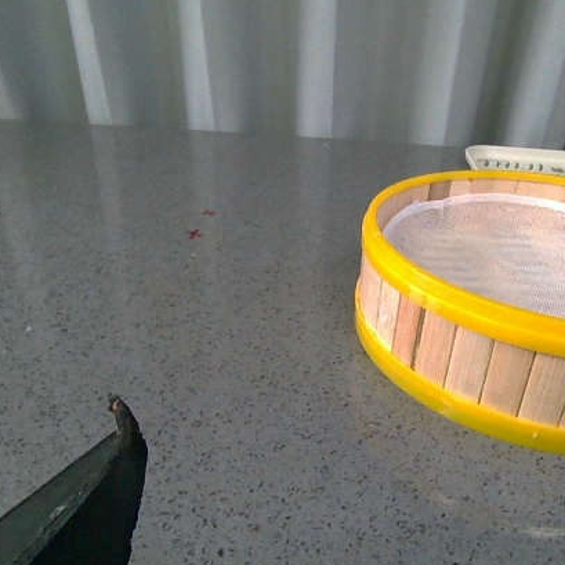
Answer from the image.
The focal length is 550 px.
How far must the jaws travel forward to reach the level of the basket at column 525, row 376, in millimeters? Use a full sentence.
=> Measured along the approach axis, the fingertips are short of the basket at column 525, row 376 by 114 mm.
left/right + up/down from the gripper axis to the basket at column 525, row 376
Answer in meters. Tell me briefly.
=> Go 0.078 m to the right and 0.066 m down.
